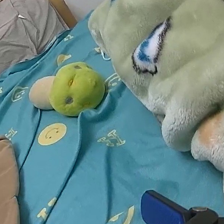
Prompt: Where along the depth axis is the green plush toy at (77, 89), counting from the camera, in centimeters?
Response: 57.7

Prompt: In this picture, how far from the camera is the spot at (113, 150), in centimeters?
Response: 47.7

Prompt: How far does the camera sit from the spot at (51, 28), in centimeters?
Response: 111.0

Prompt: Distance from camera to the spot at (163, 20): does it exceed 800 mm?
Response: No.

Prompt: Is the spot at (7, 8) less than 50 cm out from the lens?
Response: No.

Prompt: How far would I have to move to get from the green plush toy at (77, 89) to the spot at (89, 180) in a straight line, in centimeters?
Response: 22.0

